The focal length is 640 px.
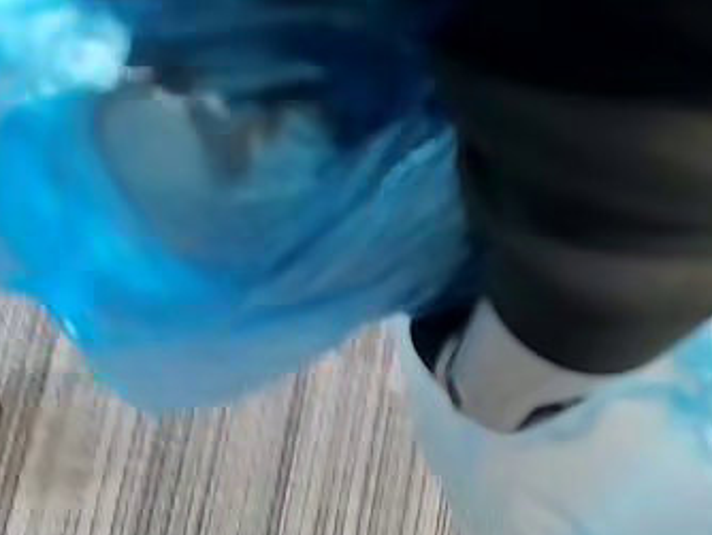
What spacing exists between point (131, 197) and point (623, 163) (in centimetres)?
5.1

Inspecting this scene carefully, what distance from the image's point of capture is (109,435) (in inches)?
21.39

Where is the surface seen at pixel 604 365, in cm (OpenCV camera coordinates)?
(2.8, 1.1, 7.0)

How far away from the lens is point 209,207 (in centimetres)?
7.3

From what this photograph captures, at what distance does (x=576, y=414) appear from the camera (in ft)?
0.36

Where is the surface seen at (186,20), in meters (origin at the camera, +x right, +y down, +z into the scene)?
(-0.016, -0.023, 0.065)

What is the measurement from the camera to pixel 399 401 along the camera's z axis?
0.65 meters

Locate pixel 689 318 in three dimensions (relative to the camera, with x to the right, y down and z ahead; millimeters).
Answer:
(33, 5, 61)

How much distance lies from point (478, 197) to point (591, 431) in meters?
0.07

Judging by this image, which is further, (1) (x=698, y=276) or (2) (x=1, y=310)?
(2) (x=1, y=310)

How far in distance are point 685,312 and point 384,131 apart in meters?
0.04

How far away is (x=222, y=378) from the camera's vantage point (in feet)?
0.31

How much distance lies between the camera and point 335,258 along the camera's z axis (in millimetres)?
76

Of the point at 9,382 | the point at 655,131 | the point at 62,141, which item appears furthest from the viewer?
the point at 9,382

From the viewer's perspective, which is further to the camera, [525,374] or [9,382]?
[9,382]

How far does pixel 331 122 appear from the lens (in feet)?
0.22

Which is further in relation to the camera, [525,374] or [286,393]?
[286,393]

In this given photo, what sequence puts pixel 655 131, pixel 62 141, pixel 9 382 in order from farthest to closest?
pixel 9 382, pixel 62 141, pixel 655 131

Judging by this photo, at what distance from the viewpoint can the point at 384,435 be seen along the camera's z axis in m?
0.63

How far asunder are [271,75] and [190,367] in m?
0.04

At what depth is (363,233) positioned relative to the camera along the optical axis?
7.5 cm

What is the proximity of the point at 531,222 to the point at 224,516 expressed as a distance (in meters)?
0.57

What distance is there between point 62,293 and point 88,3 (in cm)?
3.4
